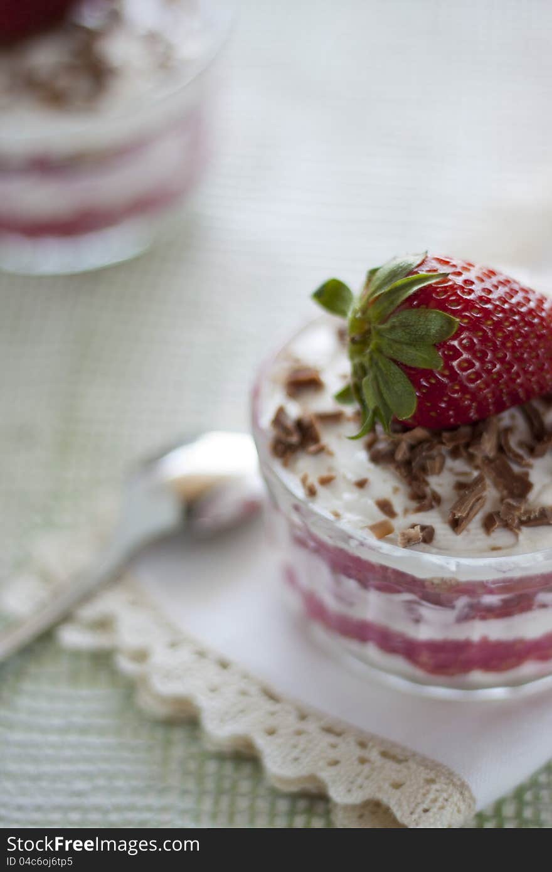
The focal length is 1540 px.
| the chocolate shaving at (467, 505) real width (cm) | 0.5 |
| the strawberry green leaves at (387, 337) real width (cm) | 3.3 |
